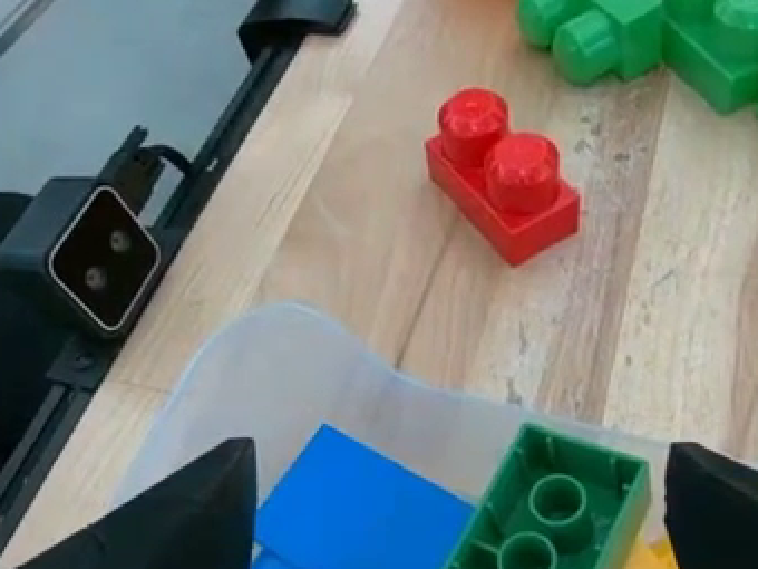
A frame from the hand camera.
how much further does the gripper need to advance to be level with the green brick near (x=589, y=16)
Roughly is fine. roughly 9in
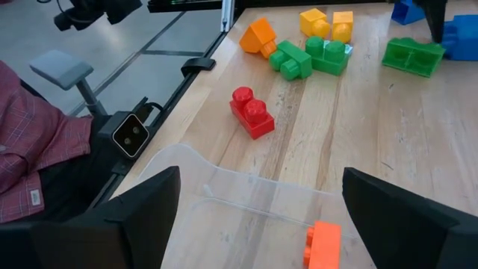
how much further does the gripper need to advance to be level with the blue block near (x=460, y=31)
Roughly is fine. roughly 9in
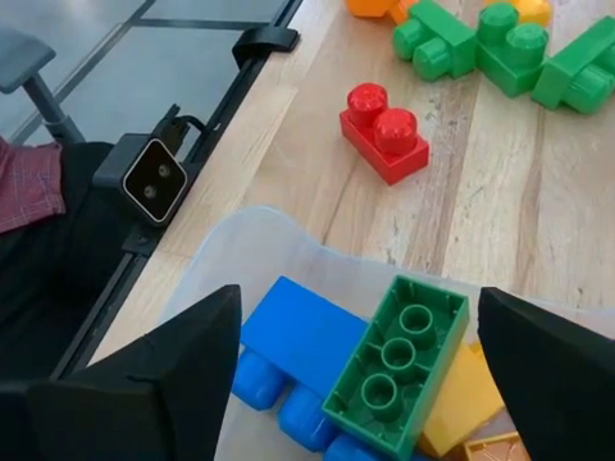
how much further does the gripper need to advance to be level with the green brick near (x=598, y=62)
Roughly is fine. roughly 8in
